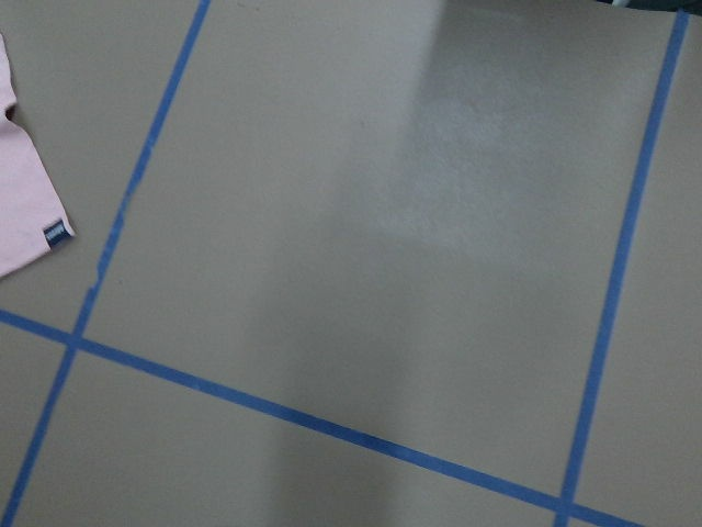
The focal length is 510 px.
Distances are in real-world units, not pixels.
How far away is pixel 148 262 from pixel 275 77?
19.4 centimetres

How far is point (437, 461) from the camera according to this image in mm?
379

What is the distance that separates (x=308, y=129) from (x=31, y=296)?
10.86 inches

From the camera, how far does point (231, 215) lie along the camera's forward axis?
0.427 meters

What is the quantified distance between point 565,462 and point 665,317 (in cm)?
13.3

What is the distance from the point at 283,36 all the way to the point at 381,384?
313 mm

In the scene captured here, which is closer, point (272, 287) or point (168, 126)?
point (272, 287)

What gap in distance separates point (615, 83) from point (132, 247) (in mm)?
426

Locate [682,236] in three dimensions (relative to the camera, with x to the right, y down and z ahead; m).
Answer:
(0.256, -0.020, 0.392)

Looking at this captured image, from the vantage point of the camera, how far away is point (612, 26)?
16.77 inches

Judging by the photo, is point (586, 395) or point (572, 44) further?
point (572, 44)

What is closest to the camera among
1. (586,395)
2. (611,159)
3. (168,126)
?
(586,395)

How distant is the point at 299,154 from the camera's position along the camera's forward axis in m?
0.431

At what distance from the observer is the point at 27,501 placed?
1.312 feet

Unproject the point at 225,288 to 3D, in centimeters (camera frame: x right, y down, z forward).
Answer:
(-10.4, 2.2, 41.6)

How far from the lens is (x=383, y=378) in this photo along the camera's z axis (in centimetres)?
39.3

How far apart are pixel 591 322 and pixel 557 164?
0.421ft

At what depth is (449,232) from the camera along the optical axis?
0.408 metres

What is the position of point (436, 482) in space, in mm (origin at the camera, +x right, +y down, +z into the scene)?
(62, 164, 378)

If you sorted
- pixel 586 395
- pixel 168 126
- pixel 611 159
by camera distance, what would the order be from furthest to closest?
pixel 168 126 → pixel 611 159 → pixel 586 395

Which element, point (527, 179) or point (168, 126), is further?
point (168, 126)

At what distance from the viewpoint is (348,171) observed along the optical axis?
1.393ft

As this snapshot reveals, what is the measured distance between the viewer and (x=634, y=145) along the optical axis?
1.337ft
